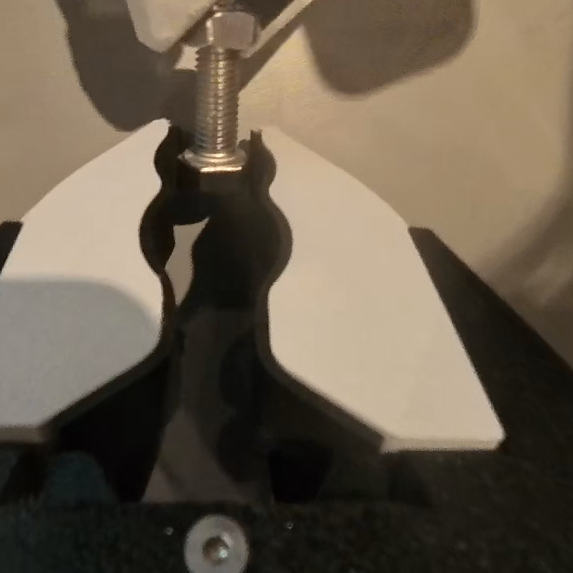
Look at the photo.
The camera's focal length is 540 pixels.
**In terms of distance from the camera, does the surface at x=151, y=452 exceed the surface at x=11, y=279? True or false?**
true

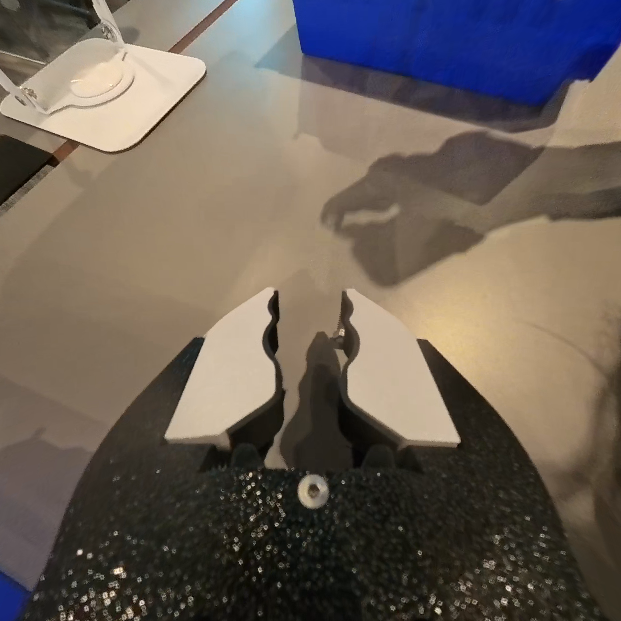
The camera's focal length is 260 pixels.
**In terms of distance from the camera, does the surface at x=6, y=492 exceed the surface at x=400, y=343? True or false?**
true

